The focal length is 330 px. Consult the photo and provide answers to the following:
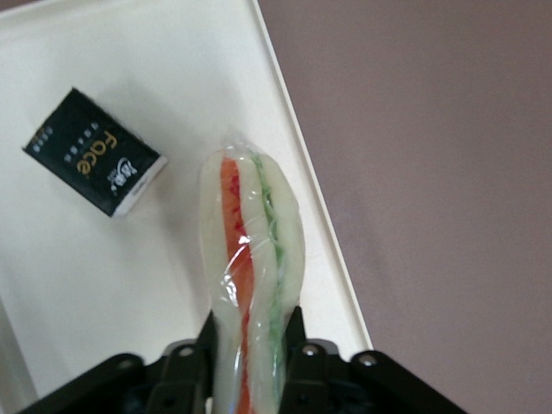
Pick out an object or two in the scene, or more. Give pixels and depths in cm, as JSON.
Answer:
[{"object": "small black box", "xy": [93, 165], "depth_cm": 21.5}, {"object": "cream tray", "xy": [70, 276], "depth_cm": 24.4}]

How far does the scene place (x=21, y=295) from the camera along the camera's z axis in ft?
0.795

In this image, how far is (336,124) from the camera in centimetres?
25.2

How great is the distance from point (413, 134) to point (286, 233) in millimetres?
163

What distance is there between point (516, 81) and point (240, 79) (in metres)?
0.216

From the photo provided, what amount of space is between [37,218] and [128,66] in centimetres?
13.0

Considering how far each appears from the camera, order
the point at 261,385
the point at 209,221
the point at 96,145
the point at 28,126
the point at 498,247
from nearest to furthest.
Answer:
1. the point at 261,385
2. the point at 209,221
3. the point at 96,145
4. the point at 28,126
5. the point at 498,247

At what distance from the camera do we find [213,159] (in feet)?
0.524

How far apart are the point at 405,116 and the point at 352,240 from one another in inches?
4.07

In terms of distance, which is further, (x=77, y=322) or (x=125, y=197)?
(x=77, y=322)

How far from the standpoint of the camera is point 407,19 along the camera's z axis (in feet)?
0.827

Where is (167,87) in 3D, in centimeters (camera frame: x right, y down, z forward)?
(-8.2, -8.8, 24.3)

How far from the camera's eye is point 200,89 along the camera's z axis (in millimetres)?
245

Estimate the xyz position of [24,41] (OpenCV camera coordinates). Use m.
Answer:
(-0.183, -0.119, 0.237)

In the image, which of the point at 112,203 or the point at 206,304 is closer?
the point at 112,203

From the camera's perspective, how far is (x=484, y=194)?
26.0 cm

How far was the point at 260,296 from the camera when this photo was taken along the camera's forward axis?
13.3 centimetres

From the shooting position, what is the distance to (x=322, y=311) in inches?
10.03
